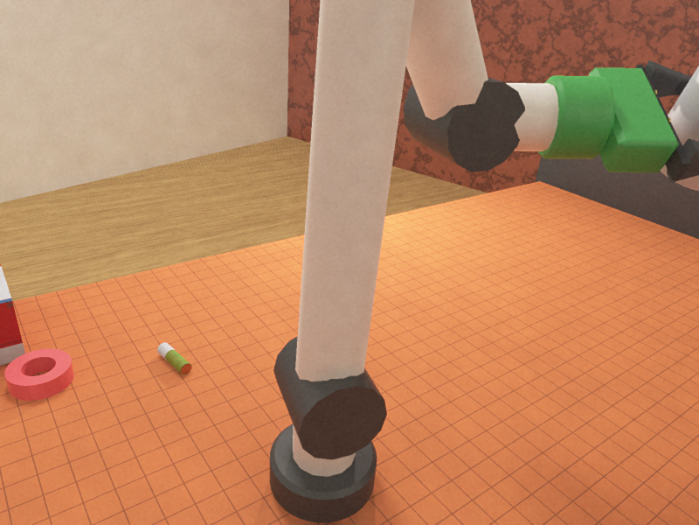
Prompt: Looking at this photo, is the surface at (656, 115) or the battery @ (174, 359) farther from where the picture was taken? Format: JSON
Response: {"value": "battery @ (174, 359)"}

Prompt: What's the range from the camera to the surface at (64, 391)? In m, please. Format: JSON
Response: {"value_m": 0.562}

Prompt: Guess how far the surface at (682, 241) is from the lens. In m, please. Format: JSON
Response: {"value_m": 1.036}

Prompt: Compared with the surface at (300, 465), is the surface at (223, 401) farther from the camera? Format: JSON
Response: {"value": true}

